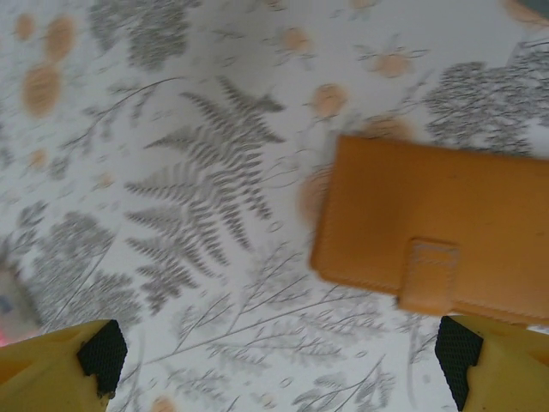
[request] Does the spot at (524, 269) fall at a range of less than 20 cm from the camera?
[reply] yep
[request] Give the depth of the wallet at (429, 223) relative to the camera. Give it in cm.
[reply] 15.4
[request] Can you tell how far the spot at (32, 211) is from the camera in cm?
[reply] 25.3
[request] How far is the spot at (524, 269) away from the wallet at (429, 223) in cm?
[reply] 4.3
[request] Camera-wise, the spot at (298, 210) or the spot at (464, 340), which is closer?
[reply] spot at (464, 340)
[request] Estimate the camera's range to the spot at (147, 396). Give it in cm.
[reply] 21.9
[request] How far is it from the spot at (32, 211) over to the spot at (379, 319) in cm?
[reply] 25.9
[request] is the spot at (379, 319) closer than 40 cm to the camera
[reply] yep
